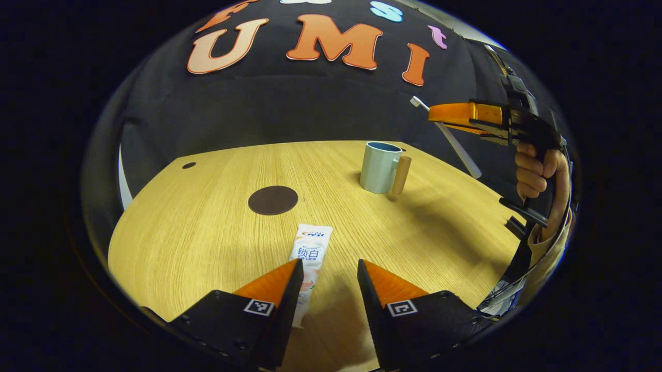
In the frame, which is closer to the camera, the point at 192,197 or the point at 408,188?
the point at 192,197

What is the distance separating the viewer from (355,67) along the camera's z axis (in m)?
0.506

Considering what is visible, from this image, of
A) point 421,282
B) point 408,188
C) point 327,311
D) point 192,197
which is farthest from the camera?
point 408,188

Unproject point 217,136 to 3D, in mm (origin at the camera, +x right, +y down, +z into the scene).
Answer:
(-444, -238, 517)

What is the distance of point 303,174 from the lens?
0.417 meters

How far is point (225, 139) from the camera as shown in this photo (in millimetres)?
541

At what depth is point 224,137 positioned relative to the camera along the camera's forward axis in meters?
0.535

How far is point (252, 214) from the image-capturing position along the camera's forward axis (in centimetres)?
26.6

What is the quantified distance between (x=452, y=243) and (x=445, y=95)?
1.070 meters

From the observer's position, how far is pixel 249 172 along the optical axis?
1.346 ft

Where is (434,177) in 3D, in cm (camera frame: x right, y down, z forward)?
(34.4, -4.0, 46.1)

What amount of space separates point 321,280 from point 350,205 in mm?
175

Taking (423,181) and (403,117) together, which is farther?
(403,117)

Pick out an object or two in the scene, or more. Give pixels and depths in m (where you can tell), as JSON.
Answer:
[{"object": "white toothpaste tube", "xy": [311, 253], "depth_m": 0.205}, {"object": "dark round coaster", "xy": [272, 200], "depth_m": 0.308}, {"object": "white toothbrush", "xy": [457, 147]}, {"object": "pale blue cup", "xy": [380, 168], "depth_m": 0.331}, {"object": "wooden desk", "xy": [207, 243], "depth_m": 0.190}]

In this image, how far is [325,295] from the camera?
15.3cm

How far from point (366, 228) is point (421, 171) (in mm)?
375

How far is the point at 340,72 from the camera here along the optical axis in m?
0.506

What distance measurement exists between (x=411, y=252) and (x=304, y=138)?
0.621 m
